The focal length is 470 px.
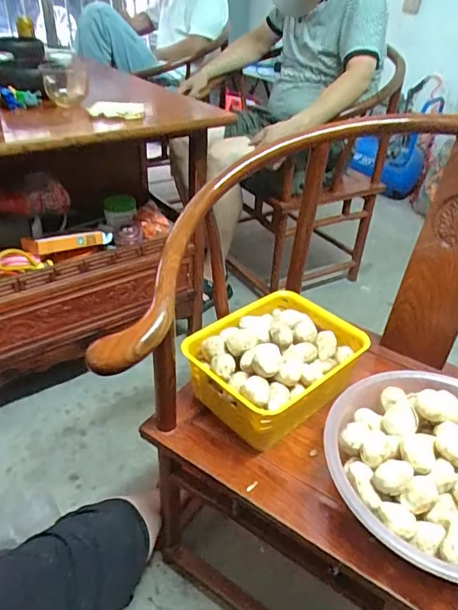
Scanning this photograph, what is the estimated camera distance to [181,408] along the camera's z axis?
0.751 meters

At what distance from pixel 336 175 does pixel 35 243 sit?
2.867ft

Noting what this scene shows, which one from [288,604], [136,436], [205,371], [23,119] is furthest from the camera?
[136,436]

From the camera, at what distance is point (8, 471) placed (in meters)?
1.073

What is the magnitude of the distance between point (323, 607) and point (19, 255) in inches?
38.14

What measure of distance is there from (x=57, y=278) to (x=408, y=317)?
2.551ft

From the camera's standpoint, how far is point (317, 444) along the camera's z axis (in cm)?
70.7

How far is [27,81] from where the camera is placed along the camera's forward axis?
1.089 metres

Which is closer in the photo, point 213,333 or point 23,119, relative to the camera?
point 213,333

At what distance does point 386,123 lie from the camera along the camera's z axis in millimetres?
723

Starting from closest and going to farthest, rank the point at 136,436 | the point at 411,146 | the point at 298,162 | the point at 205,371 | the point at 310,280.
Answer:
1. the point at 205,371
2. the point at 136,436
3. the point at 298,162
4. the point at 310,280
5. the point at 411,146

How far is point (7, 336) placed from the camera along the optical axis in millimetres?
1082

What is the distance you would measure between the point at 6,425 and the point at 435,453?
102.0 cm

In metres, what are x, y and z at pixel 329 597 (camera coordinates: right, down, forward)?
(0.188, 0.546, 0.874)

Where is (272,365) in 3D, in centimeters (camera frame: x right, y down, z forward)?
(6.1, 8.4, 65.2)

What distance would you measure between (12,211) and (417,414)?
1.046 meters

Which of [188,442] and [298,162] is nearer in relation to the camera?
[188,442]

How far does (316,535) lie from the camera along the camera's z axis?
60.9 centimetres

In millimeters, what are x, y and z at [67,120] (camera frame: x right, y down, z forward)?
(-354, -403, 1025)

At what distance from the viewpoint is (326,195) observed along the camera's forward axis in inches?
57.43

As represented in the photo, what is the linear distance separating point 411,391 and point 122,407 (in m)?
0.819

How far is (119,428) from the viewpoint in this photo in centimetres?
117.2

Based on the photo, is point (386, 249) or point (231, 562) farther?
point (386, 249)
